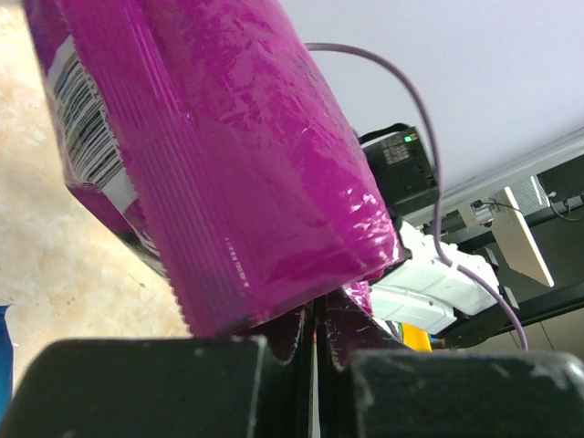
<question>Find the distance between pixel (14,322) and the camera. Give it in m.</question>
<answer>0.301 m</answer>
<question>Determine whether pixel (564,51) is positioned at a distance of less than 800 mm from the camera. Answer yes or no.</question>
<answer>yes</answer>
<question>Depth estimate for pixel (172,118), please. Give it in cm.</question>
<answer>9.3 cm</answer>
